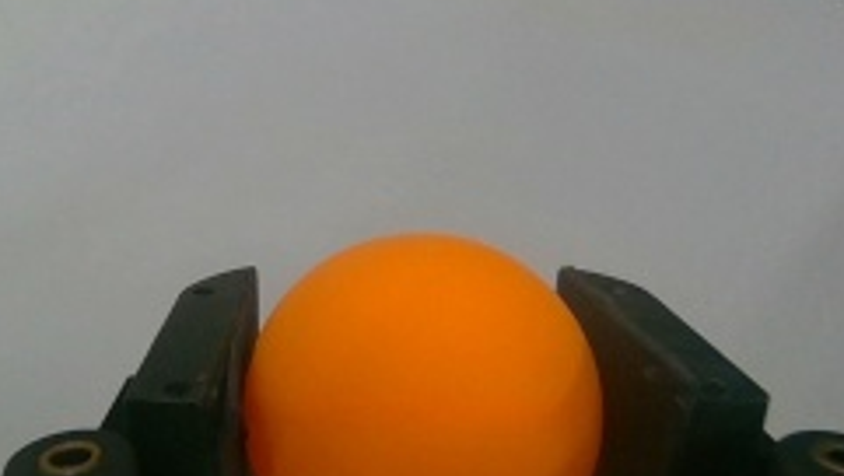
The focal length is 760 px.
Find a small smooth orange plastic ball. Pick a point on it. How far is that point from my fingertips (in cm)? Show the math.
Where the fingertips would meet: at (398, 365), depth: about 11.2 cm
Small smooth orange plastic ball: at (425, 397), depth: about 7.8 cm
Ahead = object depth - fingertip depth = 7.8 - 11.2 = -3.4 cm
Right of the fingertips: about 0.0 cm
Down from the fingertips: about 0.1 cm
Distance = sqrt(ahead^2 + right^2 + down^2) = sqrt((-3.4)^2 + 0.0^2 + 0.1^2) = 3.4 cm
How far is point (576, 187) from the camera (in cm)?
25.4
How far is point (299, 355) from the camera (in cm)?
8.4
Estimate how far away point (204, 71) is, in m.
0.257
